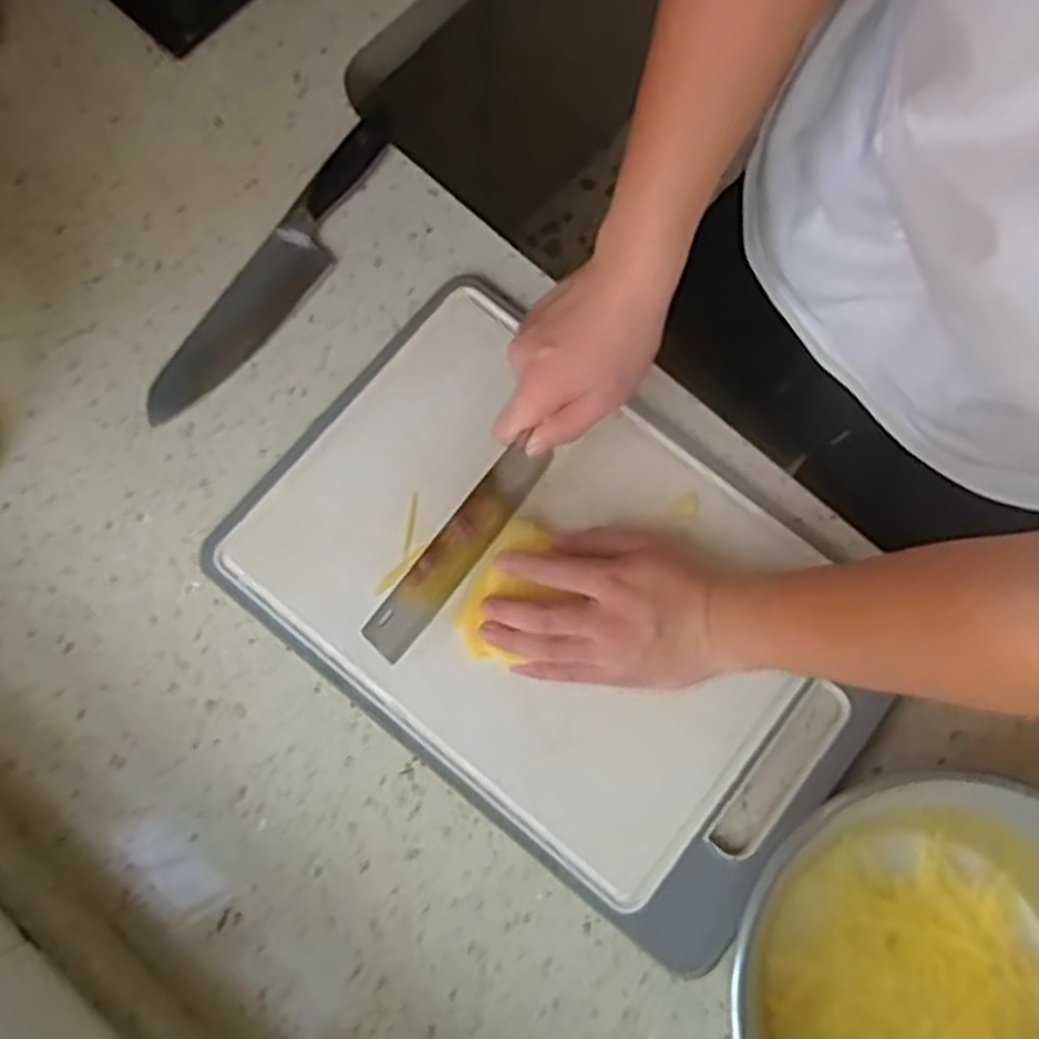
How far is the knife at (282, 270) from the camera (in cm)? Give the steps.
Edge pixels: (389, 124), (150, 426)
Physical size parallel to the image plane ≈ 28.6 cm
Size in the image = √((389 − 150)² + (426 − 124)²) = 385 px
Focal length ≈ 890 px
Distance from the camera = focal length × physical size / size in the image = 890 × 28.6 / 385 = 66.1 cm
